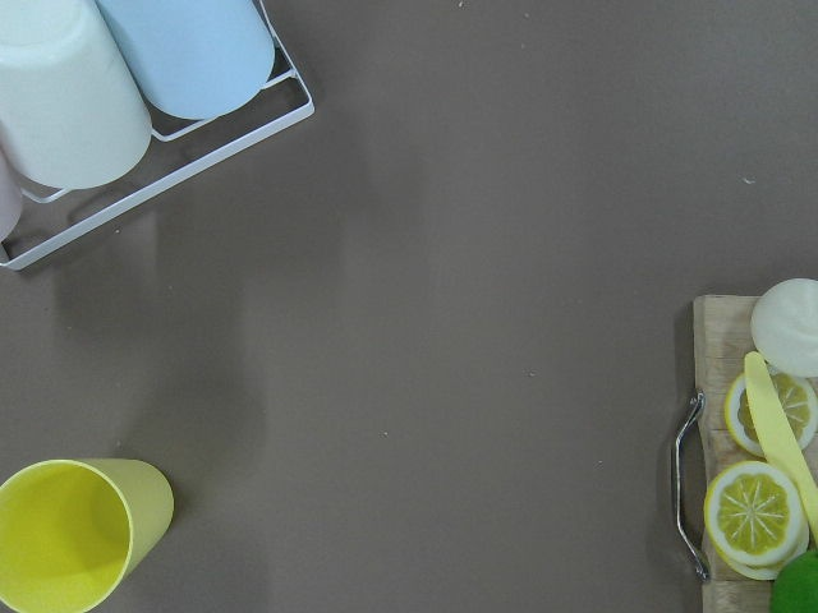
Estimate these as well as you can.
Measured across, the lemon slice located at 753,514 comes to 5.8 cm.
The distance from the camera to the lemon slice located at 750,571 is 34.6 cm.
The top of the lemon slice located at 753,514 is 3.4 cm above the table.
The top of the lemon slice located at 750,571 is 2.9 cm above the table.
